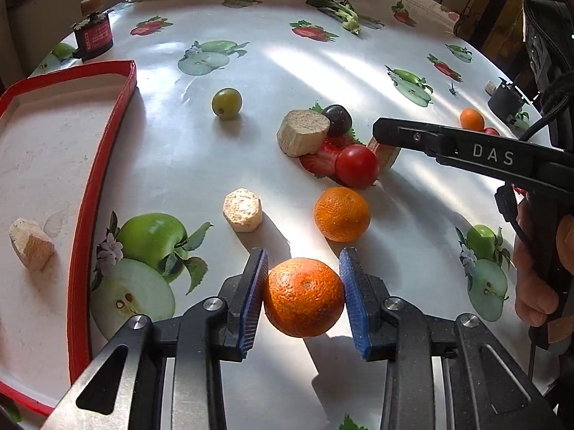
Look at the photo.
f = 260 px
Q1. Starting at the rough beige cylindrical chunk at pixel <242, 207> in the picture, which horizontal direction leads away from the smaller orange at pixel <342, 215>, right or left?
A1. left

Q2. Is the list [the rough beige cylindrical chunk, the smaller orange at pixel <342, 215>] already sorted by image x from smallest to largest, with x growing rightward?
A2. yes

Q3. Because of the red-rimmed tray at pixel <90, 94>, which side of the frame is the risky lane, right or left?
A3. left

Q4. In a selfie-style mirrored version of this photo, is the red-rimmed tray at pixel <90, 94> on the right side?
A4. yes

